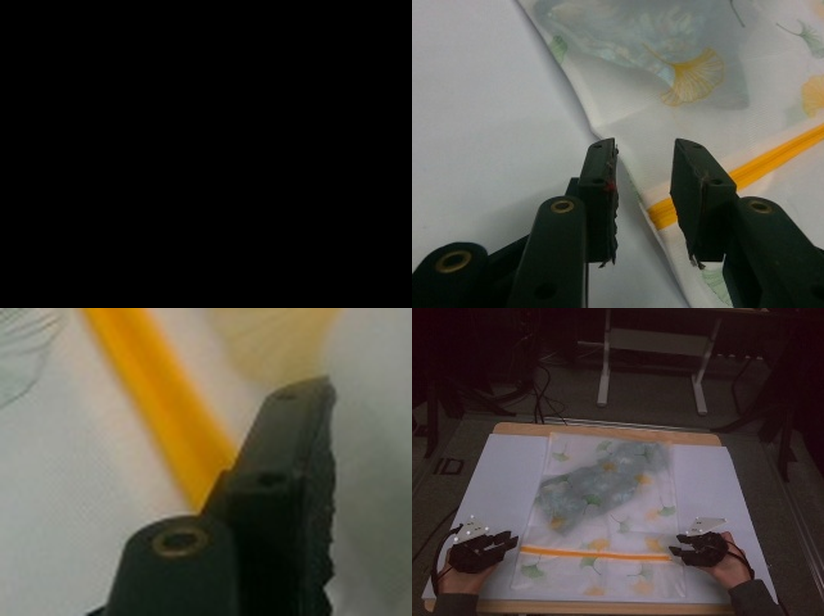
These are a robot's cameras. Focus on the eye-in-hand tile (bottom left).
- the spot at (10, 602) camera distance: 139mm
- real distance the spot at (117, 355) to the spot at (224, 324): 23mm
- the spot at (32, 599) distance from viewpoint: 139mm
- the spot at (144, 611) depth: 65mm
